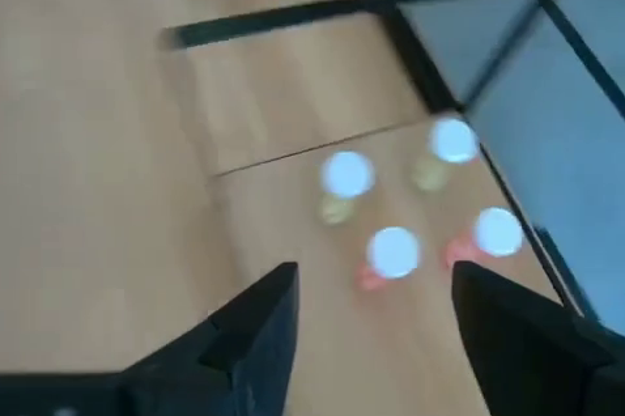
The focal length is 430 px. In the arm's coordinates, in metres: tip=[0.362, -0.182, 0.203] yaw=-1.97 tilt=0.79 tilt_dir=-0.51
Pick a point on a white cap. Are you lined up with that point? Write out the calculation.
White cap: pixel (392, 245)
Spot straight below the gripper: (318, 348)
Gap right in the image ~ 0.031 m
Gap up in the image ~ 0.045 m
Image right, in the arm's axes = (cos(yaw), sin(yaw)) = (cos(-1.97), sin(-1.97)) = (-0.389, -0.921)
Image up, in the arm's axes = (-sin(yaw), cos(yaw)) = (0.921, -0.389)
Move = gap right * image right + gap up * image up = 0.031 * (-0.389, -0.921) + 0.045 * (0.921, -0.389) = (0.029, -0.046) m
New position = tip + move = (0.362, -0.182) + (0.029, -0.046) = (0.391, -0.228) m
Distance to move = sqrt(0.029**2 + (-0.046)**2) = 0.054 m
Lined up (within 0.02 m)? 0.054 >= 0.02, so no
